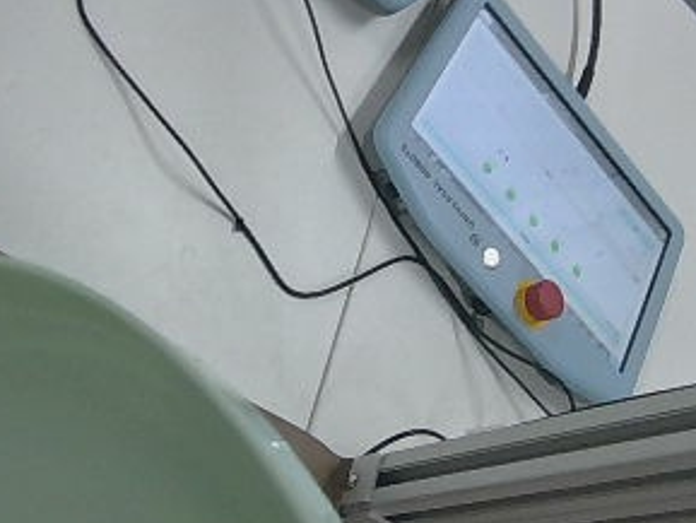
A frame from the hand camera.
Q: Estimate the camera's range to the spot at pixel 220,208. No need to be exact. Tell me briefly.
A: Close to 27 inches.
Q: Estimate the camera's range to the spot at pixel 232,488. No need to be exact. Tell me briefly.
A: Close to 9 inches.
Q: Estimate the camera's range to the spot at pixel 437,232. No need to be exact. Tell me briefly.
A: Close to 30 inches.
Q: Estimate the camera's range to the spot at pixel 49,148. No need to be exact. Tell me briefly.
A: Close to 24 inches.
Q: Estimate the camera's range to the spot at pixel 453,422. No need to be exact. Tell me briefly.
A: Close to 30 inches.
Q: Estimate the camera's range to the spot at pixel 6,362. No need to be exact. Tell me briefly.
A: Close to 9 inches.
